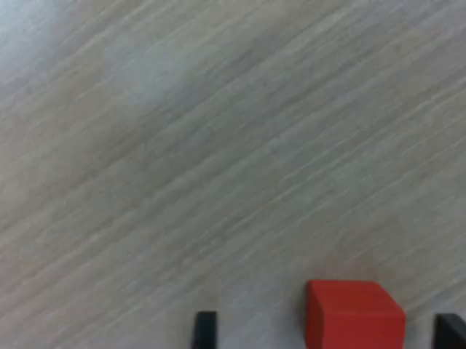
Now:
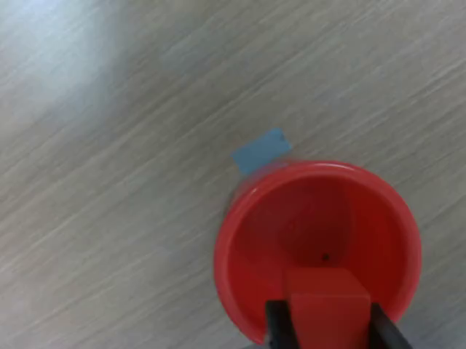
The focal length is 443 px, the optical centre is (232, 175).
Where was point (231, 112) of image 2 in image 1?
out of view
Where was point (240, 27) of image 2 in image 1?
out of view
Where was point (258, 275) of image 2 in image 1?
out of view
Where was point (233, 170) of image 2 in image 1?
out of view
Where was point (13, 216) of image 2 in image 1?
out of view
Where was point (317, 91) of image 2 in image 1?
out of view
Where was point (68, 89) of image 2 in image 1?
out of view
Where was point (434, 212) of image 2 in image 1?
out of view
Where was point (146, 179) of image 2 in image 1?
out of view
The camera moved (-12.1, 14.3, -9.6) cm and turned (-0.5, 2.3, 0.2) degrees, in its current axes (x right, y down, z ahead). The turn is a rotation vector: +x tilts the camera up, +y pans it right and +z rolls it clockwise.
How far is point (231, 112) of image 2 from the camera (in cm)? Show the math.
Same point in image 1: out of view, so can't triangulate
Estimated depth ≈ 26.5 cm
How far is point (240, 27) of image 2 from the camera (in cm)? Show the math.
Same point in image 1: out of view, so can't triangulate
Estimated depth ≈ 25.7 cm
